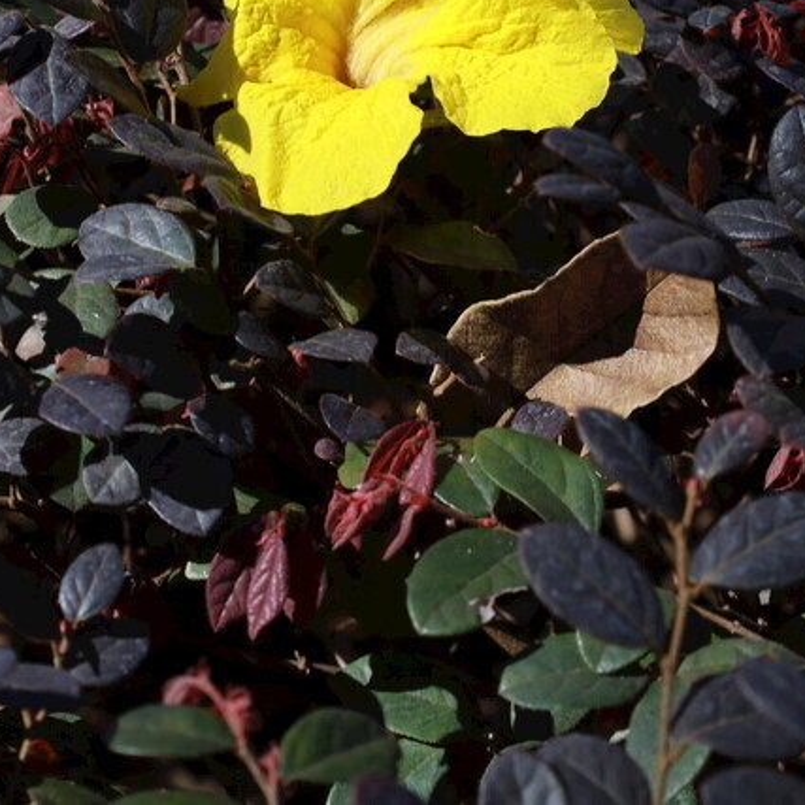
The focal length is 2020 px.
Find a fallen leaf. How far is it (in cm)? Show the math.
Pixel: (594, 332)
Edge pixels: (434, 370), (719, 321)
Span in pixels = sqrt((719 - 434)**2 + (370 - 321)**2) = 289 px
True span ~ 5.2 cm
Depth = focal length * true span / span in pixels = 2020 * 5.2 / 289 = 36.3 cm
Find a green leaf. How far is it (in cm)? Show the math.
Pixel: (564, 679)
Edge pixels: (502, 673), (641, 689)
Span in pixels = sqrt((641 - 502)**2 + (689 - 673)**2) = 140 px
True span ~ 2.2 cm
Depth = focal length * true span / span in pixels = 2020 * 2.2 / 140 = 31.7 cm
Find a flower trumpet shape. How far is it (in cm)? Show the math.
Pixel: (389, 36)
Edge pixels: (212, 57), (636, 14)
Span in pixels = sqrt((636 - 212)**2 + (57 - 14)**2) = 426 px
True span ~ 7.6 cm
Depth = focal length * true span / span in pixels = 2020 * 7.6 / 426 = 36.0 cm
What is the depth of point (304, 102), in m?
0.350
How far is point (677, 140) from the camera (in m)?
0.396
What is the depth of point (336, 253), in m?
0.375
